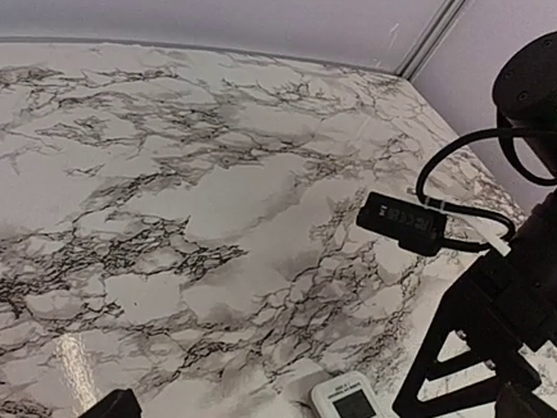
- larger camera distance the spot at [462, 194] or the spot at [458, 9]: spot at [458, 9]
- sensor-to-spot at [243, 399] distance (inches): 11.0
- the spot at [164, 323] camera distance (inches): 11.5
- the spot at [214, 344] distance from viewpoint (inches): 11.8
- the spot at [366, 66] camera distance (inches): 32.3
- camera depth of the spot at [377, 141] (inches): 23.7
